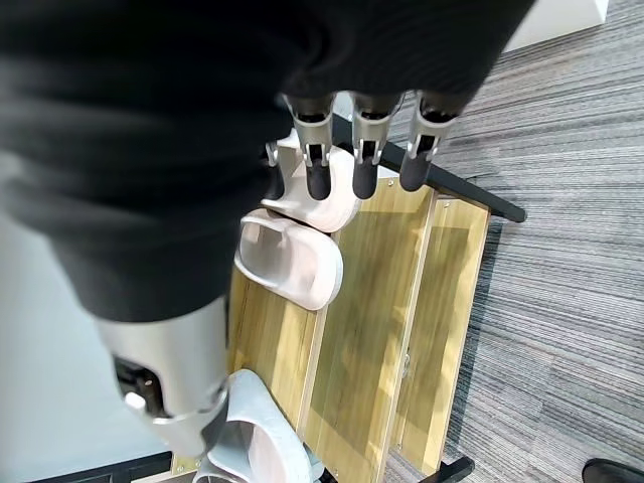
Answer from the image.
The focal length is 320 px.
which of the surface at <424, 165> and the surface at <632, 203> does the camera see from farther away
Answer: surface at <632, 203>
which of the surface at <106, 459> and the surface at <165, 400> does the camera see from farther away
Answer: surface at <106, 459>
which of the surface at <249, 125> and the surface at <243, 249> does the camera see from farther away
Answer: surface at <243, 249>
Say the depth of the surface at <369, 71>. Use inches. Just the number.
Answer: 2.5
